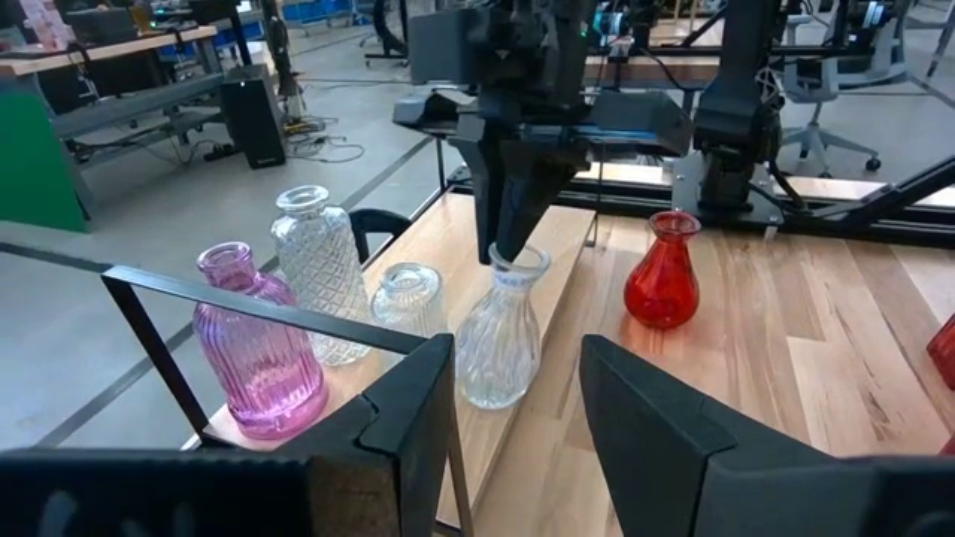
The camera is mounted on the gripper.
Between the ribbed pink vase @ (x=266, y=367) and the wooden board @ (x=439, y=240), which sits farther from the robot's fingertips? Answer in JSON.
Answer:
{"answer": "wooden board"}
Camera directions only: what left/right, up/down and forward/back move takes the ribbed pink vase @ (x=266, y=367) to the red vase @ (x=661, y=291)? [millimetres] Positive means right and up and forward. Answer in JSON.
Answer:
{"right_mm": 300, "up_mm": 42, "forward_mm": 139}
